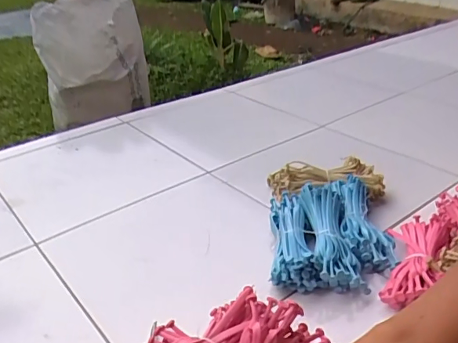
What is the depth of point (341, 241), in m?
0.754
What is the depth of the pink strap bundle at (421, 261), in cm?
72.5
